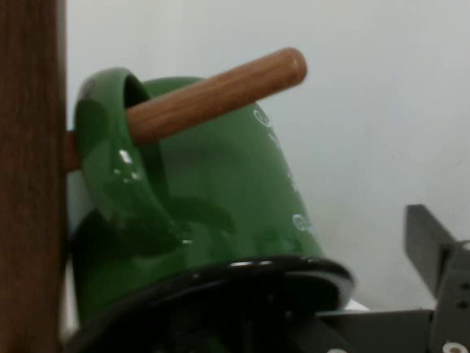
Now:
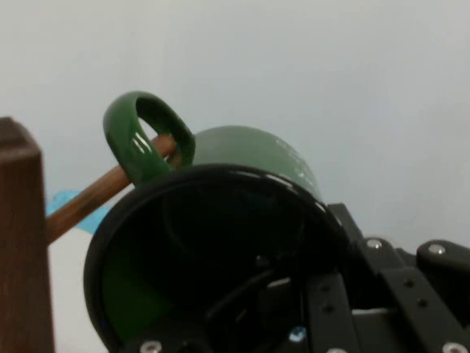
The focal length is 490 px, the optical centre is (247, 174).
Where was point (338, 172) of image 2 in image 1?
[382, 108]
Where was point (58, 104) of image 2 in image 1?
[76, 24]
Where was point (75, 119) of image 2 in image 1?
[94, 43]
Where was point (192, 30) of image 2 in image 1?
out of view
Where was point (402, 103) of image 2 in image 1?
[462, 26]
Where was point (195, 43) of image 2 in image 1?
out of view
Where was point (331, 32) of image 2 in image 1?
out of view
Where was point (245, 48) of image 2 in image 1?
out of view
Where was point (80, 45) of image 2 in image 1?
out of view
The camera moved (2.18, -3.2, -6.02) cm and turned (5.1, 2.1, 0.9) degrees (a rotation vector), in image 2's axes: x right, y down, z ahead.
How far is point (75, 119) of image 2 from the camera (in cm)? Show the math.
In image 1: (94, 43)
Lens distortion: small
With the camera's turn undone = (94, 43) rotated by (-5.1, -2.1, -0.9) degrees = (76, 90)
Disparity in y = 90 - 119 = -29 px
Pixels from centre = 90 - 174 = -84 px
Depth = (focal length * move down - pixels from centre * move ahead) / disparity = (490 * (-3.2) - (-84) * (-6.02)) / (-29) = (-1568 - 505.68) / (-29) = -2073.68 / (-29) = 71.5 cm
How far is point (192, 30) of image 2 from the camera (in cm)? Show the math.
In image 1: out of view, so can't triangulate
Estimated depth: about 71.1 cm
